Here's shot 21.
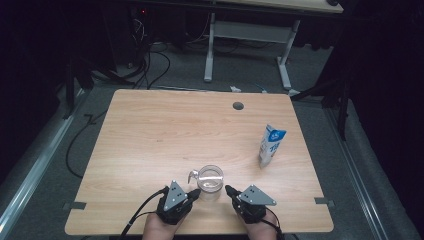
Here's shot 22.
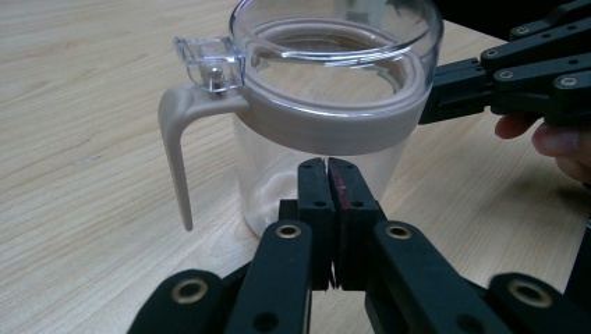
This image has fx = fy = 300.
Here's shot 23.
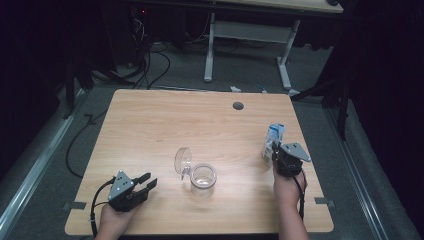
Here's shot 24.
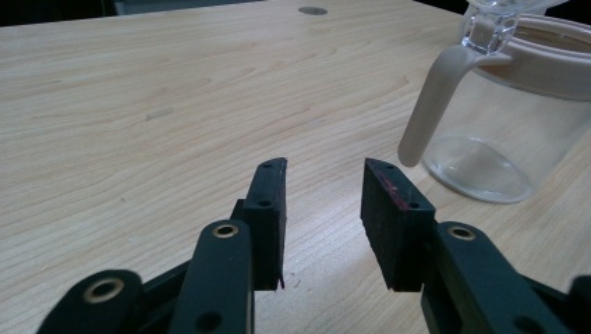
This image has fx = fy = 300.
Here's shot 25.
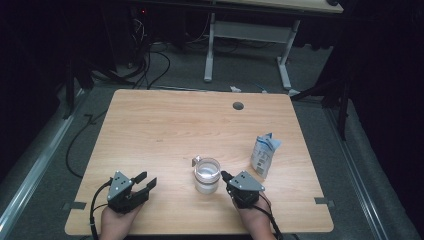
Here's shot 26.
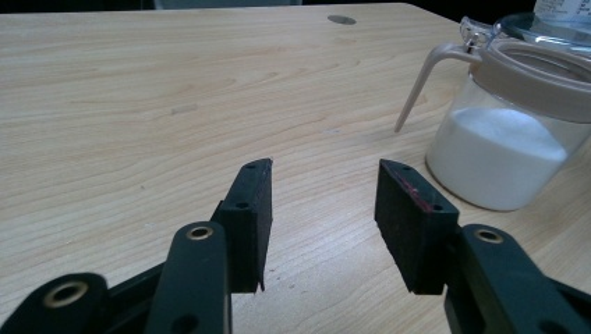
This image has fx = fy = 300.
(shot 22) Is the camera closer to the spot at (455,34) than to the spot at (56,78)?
Nope.
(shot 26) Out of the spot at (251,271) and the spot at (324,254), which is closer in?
The spot at (251,271).
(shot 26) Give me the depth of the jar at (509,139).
0.178 m.
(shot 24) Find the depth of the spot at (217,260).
0.062 m.
